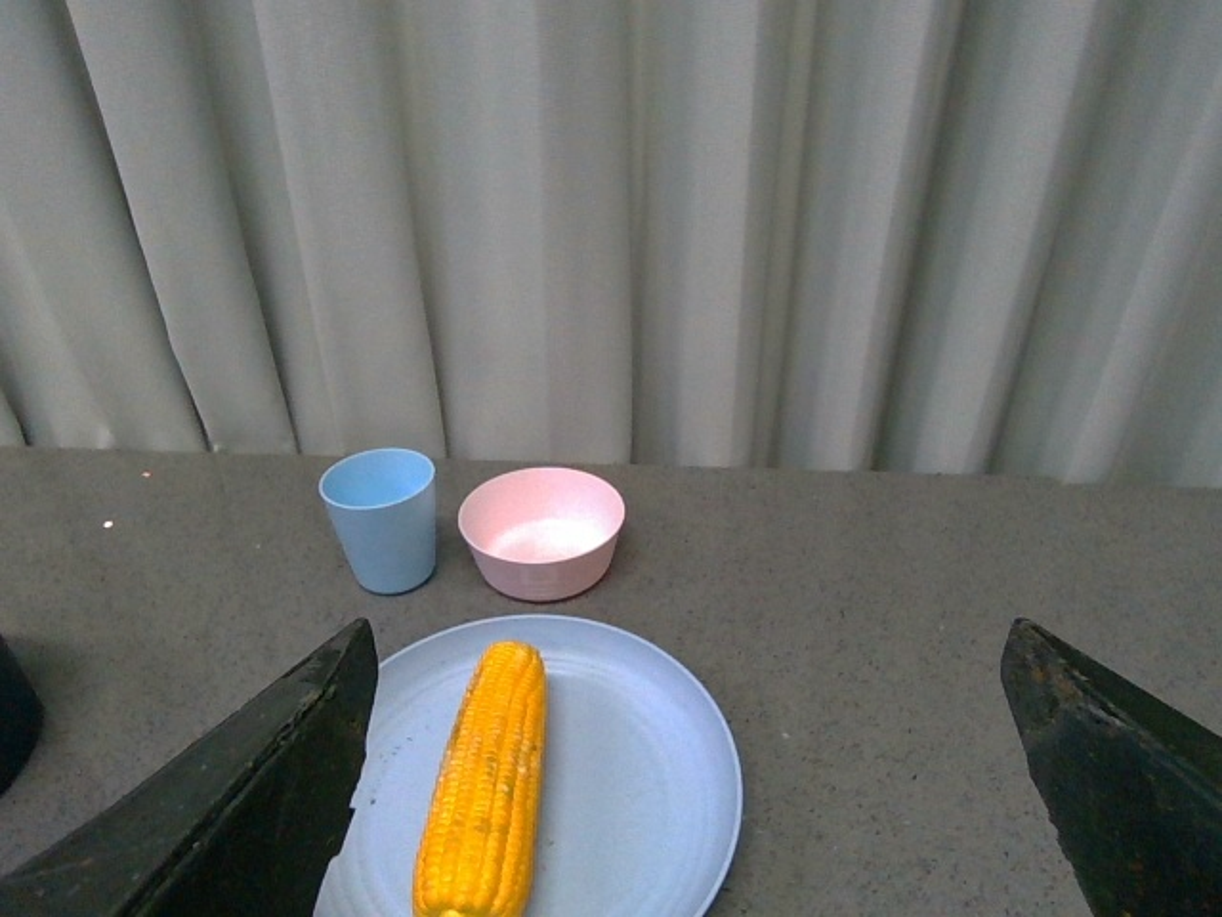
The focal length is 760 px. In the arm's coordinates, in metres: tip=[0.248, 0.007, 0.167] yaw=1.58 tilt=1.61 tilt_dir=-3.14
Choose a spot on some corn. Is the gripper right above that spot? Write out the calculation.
Corn: pixel (478, 841)
Where the gripper would land: below the picture
Error right in the picture ≈ -0.071 m
Error up in the picture ≈ 0.131 m
Picture right, in the arm's axes = (cos(yaw), sin(yaw)) = (cos(1.58), sin(1.58)) = (-0.009, 1.000)
Picture up, in the arm's axes = (-sin(yaw), cos(yaw)) = (-1.000, -0.009)
Move = error right × picture right + error up × picture up = -0.071 × (-0.009, 1.000) + 0.131 × (-1.000, -0.009) = (-0.130, -0.072) m
New position = tip + move = (0.248, 0.007) + (-0.130, -0.072) = (0.118, -0.065) m
Distance to move = √((-0.130)² + (-0.072)²) = 0.149 m
Lined up (within 0.02 m)? 0.149 ≥ 0.02, so no
